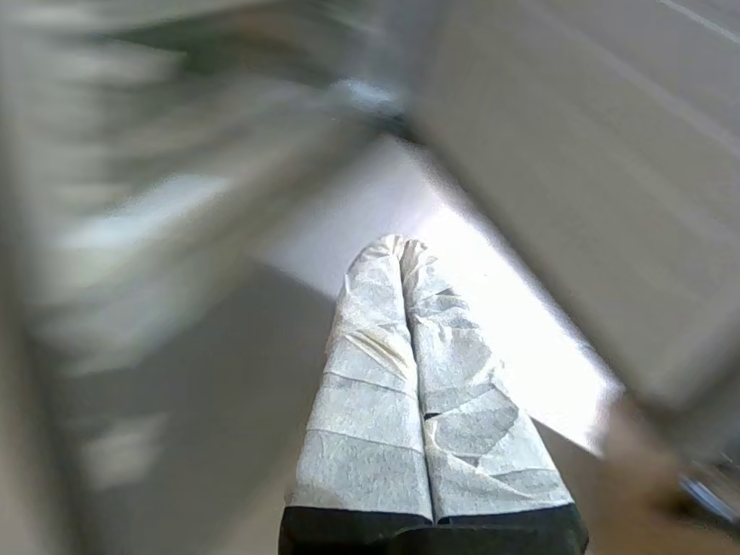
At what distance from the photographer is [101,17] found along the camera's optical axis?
1.193 feet

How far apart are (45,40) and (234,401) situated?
0.455 m

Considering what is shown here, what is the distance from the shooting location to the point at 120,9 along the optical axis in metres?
0.374

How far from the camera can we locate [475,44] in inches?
29.47

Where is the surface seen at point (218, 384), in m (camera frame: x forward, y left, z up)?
(0.625, 0.170, -0.120)

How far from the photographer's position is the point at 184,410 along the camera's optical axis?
58.7 centimetres

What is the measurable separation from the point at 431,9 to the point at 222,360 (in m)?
0.532

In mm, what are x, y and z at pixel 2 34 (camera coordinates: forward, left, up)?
(306, 204, 134)

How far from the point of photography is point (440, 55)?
2.578ft

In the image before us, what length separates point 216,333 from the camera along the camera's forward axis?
57.9 cm

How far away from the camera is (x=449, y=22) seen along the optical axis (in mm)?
757

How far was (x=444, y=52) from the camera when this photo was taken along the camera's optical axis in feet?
2.557

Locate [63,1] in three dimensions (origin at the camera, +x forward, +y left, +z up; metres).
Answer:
(0.335, 0.185, 0.167)

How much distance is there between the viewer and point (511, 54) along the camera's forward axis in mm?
713

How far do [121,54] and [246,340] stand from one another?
1.113 feet
